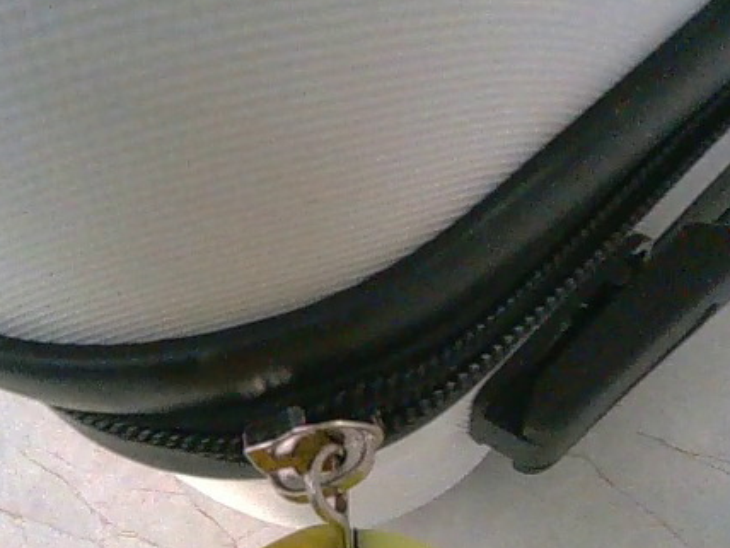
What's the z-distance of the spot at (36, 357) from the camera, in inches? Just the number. 2.4
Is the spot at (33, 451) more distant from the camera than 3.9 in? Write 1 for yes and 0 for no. 1
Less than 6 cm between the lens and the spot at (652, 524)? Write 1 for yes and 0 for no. 0
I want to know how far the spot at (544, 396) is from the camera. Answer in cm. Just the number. 9.8
